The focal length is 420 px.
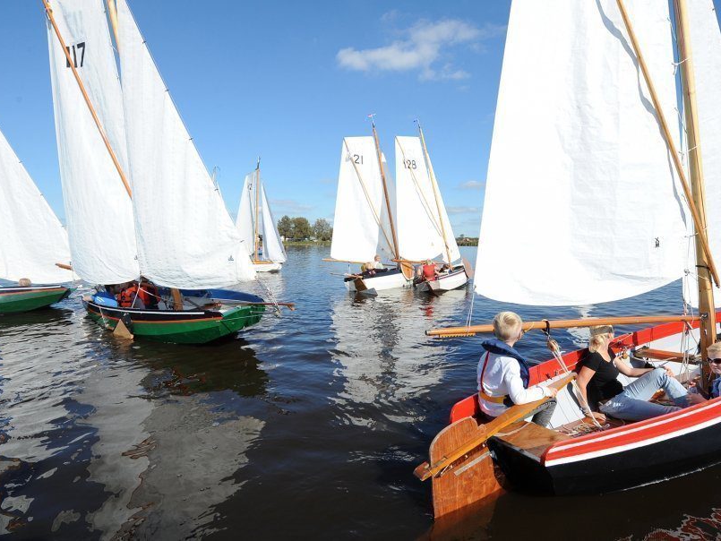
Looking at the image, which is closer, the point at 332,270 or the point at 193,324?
the point at 193,324

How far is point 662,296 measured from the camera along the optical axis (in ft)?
93.5

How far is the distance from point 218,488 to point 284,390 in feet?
14.3

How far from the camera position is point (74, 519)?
5.74 metres

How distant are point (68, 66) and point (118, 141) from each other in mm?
3908

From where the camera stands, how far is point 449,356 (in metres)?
13.4

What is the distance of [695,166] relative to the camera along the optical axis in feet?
22.8

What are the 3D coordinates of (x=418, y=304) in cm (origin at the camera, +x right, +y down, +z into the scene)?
(356, 206, 2562)

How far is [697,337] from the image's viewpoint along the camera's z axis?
402 inches

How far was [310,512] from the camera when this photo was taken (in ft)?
19.1

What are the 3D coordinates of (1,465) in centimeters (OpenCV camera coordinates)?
(-610, 331, 719)

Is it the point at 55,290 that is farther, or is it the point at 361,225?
the point at 361,225

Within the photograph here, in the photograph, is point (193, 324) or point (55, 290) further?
point (55, 290)

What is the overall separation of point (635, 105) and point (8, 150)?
89.9 feet

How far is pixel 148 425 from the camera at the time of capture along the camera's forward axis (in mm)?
8774

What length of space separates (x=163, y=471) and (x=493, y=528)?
516 cm

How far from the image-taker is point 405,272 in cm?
3267

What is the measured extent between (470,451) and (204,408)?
6.57 meters

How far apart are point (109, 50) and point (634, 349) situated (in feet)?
59.4

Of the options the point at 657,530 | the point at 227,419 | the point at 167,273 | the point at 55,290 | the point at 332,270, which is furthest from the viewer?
the point at 332,270

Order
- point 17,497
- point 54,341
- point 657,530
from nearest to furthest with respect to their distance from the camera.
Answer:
point 657,530 → point 17,497 → point 54,341

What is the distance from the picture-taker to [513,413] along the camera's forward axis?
213 inches

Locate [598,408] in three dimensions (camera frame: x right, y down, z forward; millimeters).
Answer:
(4047, 2353, 7124)
